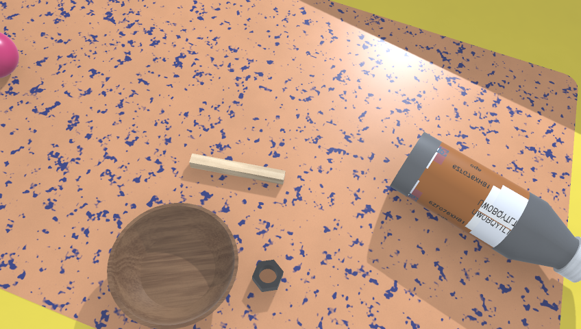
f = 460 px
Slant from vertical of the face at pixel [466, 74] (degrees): 90
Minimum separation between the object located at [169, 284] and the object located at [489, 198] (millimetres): 124
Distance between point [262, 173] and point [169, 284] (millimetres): 106
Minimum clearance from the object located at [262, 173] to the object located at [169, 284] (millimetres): 44
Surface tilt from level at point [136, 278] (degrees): 45
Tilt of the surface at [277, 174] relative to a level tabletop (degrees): 1
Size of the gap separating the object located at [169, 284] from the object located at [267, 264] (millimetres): 16
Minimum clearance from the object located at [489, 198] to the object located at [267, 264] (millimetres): 104
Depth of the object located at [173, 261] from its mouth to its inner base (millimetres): 20
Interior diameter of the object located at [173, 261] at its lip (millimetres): 80
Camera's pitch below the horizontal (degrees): 61
